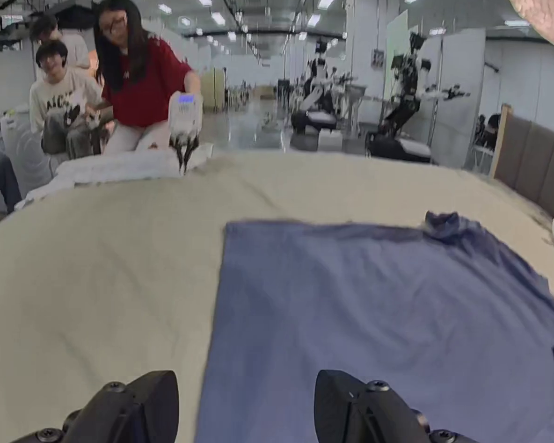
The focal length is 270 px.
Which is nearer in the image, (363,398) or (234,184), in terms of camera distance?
(363,398)

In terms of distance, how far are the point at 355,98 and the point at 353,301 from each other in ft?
14.160

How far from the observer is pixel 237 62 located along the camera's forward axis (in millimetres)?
6098

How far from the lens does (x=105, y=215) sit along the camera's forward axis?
51.1 centimetres

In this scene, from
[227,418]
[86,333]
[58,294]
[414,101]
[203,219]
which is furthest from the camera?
[414,101]

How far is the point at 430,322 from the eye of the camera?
0.298m

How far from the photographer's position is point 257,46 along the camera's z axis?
592.4cm

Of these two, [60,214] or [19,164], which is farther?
[19,164]

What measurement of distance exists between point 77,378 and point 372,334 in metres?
0.337

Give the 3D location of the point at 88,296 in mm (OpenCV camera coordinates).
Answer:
(-264, 99, 297)

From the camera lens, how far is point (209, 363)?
23.5cm

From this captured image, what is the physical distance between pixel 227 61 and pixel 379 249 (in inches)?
282.70

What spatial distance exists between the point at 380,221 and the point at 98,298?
0.530 m

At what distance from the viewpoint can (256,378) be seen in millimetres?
226

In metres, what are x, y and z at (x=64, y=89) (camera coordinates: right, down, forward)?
(-1.365, -0.955, 1.256)

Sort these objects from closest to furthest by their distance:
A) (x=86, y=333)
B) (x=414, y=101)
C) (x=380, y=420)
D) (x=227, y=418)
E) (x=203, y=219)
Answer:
1. (x=380, y=420)
2. (x=227, y=418)
3. (x=86, y=333)
4. (x=203, y=219)
5. (x=414, y=101)

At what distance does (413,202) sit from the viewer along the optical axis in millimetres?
653

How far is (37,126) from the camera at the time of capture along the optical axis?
1234mm

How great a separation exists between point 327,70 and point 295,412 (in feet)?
14.207

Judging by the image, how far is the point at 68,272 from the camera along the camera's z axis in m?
0.337

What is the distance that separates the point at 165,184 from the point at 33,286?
436mm

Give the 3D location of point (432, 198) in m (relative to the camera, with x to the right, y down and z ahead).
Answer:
(0.451, -0.078, 0.697)

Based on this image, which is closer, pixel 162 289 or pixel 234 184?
pixel 162 289
